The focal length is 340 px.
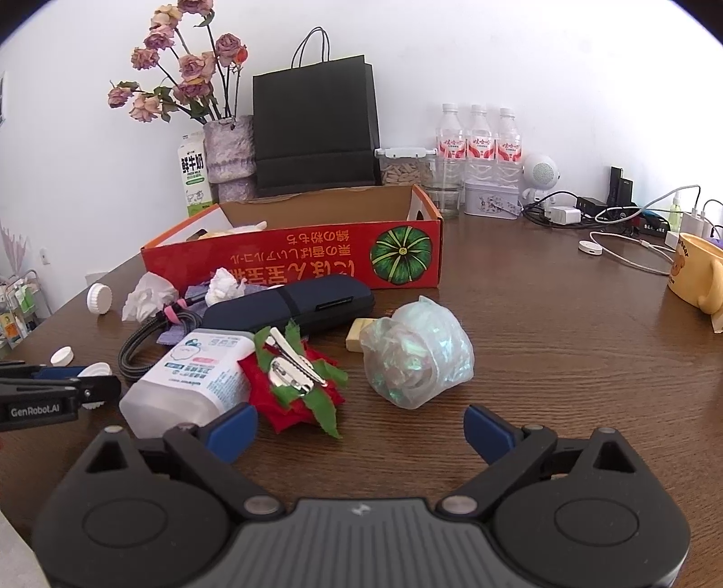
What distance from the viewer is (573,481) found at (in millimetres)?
56

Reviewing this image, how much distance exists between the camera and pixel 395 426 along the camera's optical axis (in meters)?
0.189

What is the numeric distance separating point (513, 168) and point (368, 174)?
30.6 cm

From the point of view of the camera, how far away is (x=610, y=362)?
8.41 inches

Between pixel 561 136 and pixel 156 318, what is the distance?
0.827m

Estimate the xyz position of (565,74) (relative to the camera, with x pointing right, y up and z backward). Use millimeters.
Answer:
(455, 565, -486)

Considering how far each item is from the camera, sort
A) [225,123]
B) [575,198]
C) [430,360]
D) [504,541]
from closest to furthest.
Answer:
1. [504,541]
2. [430,360]
3. [225,123]
4. [575,198]

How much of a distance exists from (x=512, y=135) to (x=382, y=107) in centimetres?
28.9

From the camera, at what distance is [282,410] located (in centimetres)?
17.2

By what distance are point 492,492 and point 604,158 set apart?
861 millimetres

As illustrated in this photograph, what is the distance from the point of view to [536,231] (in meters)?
0.504

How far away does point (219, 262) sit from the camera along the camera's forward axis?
1.047 ft

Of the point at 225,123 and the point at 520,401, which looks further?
the point at 225,123

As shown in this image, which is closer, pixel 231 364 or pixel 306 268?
pixel 231 364

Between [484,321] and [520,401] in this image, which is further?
[484,321]

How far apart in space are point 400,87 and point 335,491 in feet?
2.471

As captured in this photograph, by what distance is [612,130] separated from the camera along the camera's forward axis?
1.712 feet

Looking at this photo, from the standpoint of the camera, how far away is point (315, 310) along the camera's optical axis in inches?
9.89

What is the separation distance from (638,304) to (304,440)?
0.371m

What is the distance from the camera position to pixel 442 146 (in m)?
0.600

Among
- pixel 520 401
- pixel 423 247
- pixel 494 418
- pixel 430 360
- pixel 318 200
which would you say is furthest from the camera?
pixel 318 200

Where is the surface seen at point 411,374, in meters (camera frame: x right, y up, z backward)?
(0.025, -0.025, -0.170)

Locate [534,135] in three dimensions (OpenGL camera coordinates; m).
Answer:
(0.382, 0.426, -0.588)
